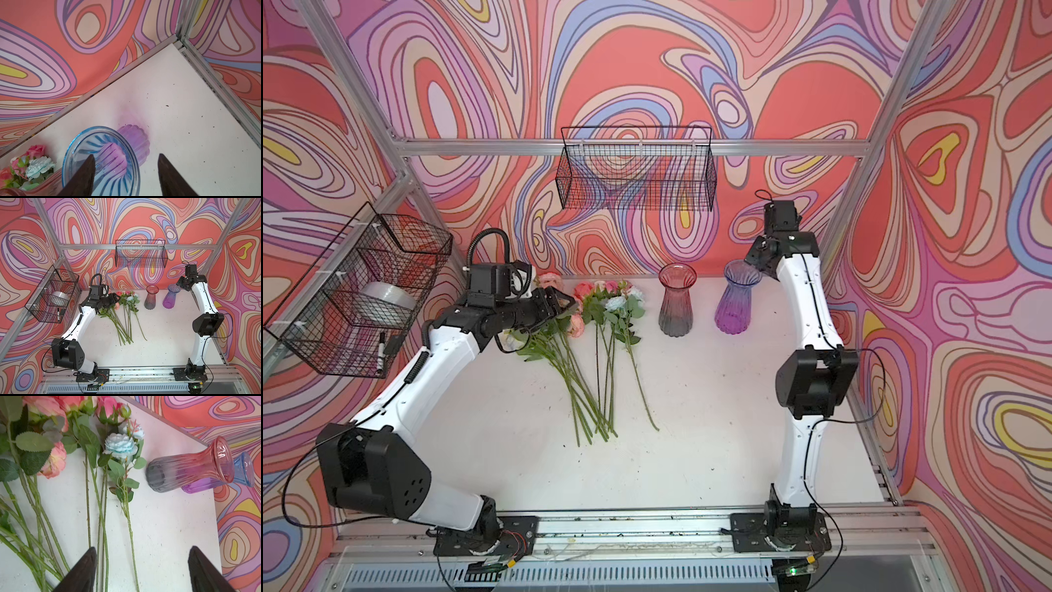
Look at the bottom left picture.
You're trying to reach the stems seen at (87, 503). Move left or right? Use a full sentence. The lateral correction needed for the stems seen at (87, 503) is to the left.
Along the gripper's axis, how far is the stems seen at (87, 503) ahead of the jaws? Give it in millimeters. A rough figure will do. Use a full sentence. Ignoring sideways offset, the stems seen at (87, 503) are ahead of the fingertips along the tool axis by 181 millimeters.
